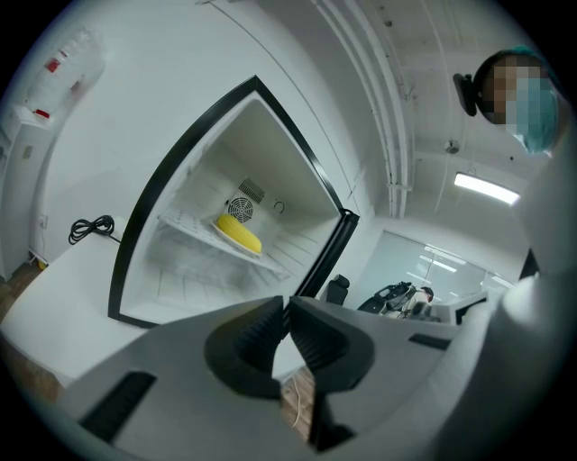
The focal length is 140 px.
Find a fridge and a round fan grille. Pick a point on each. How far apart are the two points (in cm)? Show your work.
Fridge: pixel (243, 162), depth ≈ 36.4 cm
Round fan grille: pixel (241, 207), depth ≈ 39.7 cm
Gap across the image ≈ 13.1 cm
Depth gap = 39.7 - 36.4 = 3.3 cm
Distance = √(gap across the image² + depth gap²) = √(13.1² + 3.3²) = 13.5 cm
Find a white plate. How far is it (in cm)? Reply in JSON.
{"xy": [233, 242], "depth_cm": 27.5}
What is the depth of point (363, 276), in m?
2.433
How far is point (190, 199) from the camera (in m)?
0.309
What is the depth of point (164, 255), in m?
0.295
